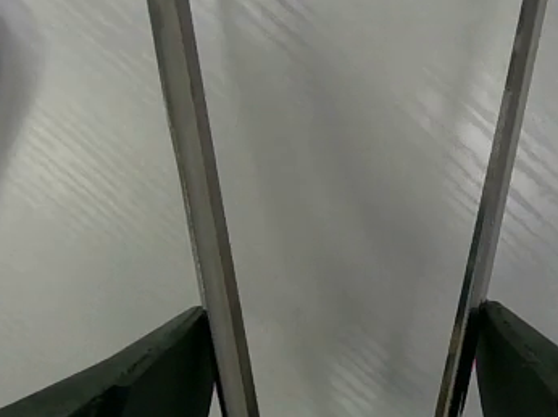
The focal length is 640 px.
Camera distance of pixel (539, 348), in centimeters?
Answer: 10.6
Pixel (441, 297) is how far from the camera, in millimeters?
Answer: 192
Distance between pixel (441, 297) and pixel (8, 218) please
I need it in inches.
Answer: 5.3
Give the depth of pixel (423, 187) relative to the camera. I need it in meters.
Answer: 0.188
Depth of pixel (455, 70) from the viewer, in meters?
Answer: 0.182
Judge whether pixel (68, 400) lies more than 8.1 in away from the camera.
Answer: no
